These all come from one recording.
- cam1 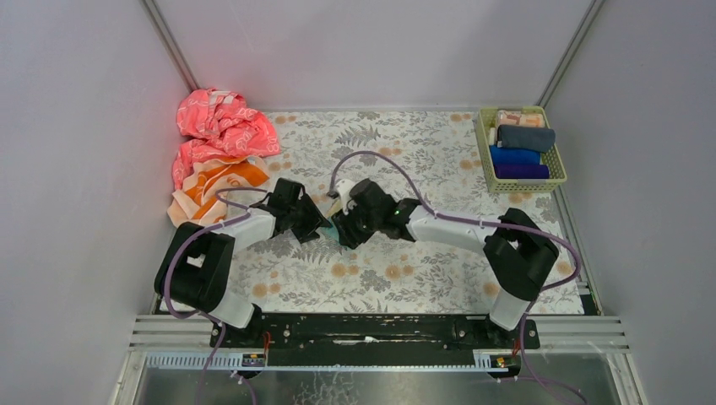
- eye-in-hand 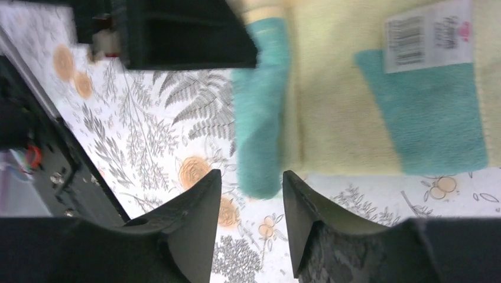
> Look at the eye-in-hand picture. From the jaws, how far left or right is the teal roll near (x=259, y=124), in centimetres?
0.5cm right
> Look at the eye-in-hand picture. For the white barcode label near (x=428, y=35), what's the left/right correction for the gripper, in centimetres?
9.6cm right
